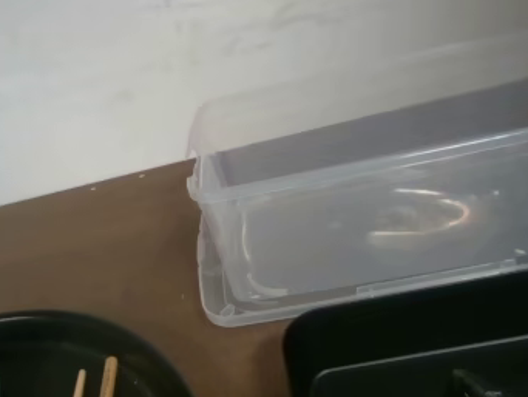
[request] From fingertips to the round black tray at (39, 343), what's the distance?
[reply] 31.9cm
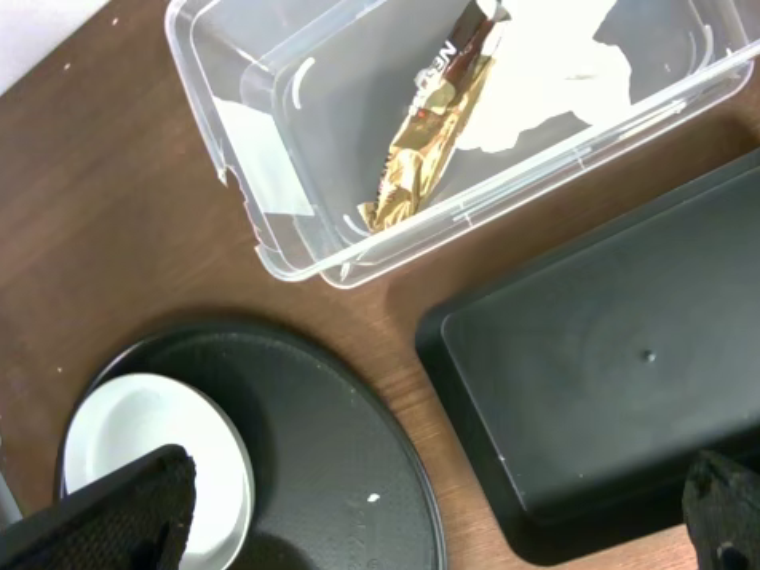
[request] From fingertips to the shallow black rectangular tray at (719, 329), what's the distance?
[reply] 30.1cm
